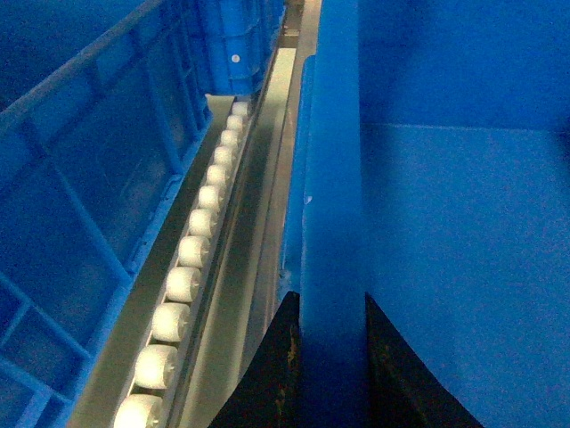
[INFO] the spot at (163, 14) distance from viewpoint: 13.0 inches
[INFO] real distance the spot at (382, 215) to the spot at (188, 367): 7.8 inches
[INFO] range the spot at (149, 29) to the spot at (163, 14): 1.4 inches
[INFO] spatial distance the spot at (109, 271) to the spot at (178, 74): 8.5 inches
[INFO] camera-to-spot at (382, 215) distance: 10.7 inches
